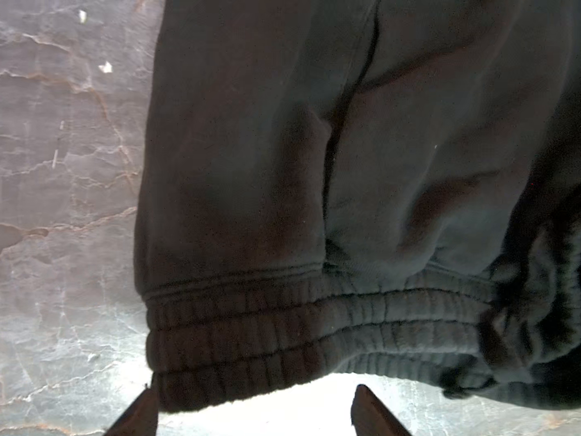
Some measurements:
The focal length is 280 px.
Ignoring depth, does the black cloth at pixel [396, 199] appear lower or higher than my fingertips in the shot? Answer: higher
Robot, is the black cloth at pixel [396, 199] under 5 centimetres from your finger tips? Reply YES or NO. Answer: NO
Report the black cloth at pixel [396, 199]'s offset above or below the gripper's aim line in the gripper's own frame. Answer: 4.5 centimetres up
